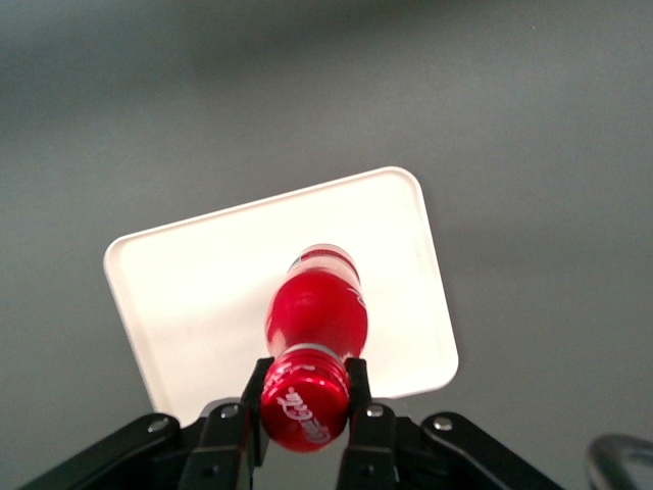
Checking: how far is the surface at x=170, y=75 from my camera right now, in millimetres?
Its depth is about 435 millimetres.
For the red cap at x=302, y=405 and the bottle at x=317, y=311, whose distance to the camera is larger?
It's the bottle.
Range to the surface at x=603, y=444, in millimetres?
Approximately 480 millimetres.
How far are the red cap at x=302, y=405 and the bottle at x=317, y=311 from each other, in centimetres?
roughly 5.1 centimetres
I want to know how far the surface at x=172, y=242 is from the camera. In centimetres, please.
The surface at x=172, y=242 sits about 46.5 centimetres away.
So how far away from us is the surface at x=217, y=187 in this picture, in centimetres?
45.3 centimetres from the camera.
